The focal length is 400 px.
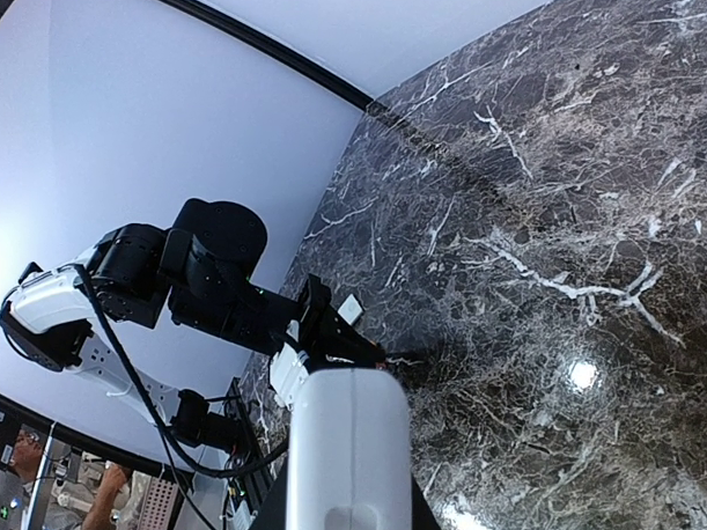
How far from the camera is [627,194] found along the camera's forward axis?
0.726 ft

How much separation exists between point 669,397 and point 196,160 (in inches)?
33.82

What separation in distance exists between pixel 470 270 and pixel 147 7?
0.923 m

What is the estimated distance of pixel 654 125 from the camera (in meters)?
0.214

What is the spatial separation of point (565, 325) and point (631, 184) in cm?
10.7

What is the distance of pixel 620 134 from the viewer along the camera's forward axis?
24.0 cm

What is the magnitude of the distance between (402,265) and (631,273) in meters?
0.269

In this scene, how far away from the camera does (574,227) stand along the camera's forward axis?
254mm

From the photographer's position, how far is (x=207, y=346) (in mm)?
821

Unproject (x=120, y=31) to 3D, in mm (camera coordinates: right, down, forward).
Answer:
(-530, -534, 691)

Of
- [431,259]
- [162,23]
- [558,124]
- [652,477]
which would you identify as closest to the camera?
[652,477]

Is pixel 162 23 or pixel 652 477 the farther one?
pixel 162 23

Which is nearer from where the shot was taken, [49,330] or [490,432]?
[490,432]

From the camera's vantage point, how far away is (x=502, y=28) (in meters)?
0.463

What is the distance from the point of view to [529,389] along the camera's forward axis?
0.767 feet

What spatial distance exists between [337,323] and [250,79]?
2.264 feet

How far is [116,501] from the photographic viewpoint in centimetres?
96.9

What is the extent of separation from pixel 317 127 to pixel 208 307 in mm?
682

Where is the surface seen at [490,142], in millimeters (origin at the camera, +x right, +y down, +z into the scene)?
(145, -128, 389)

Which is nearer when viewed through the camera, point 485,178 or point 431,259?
point 485,178

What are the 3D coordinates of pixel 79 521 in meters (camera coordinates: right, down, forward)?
(-0.979, 0.929, 0.980)

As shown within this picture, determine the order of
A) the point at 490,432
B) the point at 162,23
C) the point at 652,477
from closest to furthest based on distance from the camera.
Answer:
the point at 652,477
the point at 490,432
the point at 162,23

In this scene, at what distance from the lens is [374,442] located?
49 mm
